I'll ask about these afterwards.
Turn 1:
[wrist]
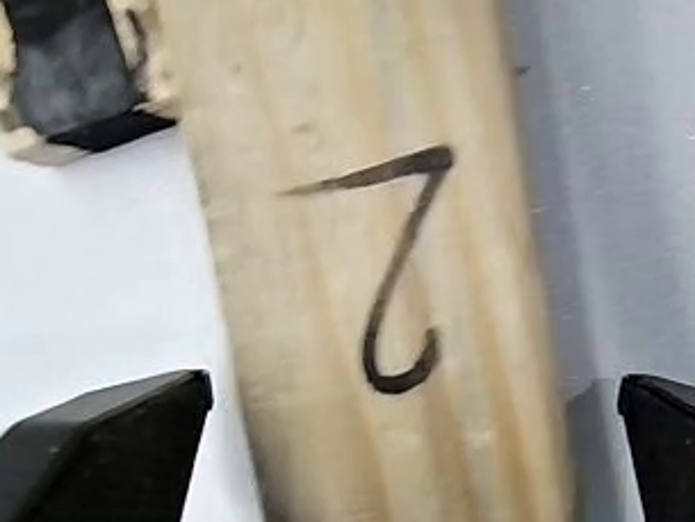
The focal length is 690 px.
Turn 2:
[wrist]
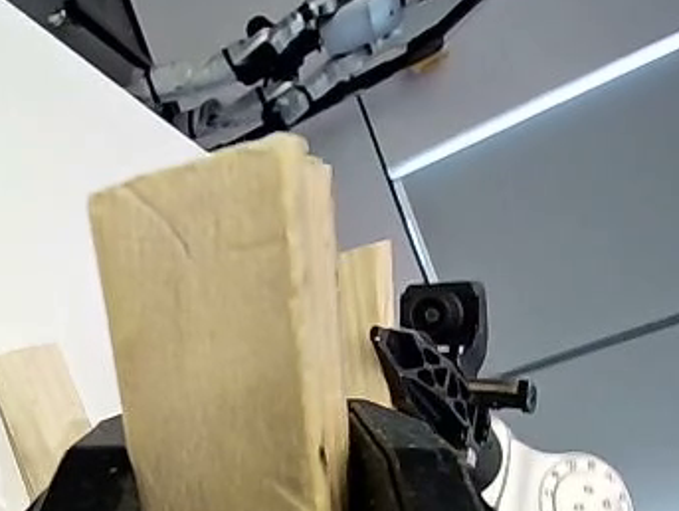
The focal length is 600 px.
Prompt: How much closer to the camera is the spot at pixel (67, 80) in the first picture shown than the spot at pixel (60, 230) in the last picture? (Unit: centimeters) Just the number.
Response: 27.1

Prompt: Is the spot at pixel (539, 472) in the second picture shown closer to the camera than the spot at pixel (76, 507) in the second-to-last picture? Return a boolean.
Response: false

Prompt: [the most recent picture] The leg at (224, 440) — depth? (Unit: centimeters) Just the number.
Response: 6.4

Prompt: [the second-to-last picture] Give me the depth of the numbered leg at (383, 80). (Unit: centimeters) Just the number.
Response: 8.4

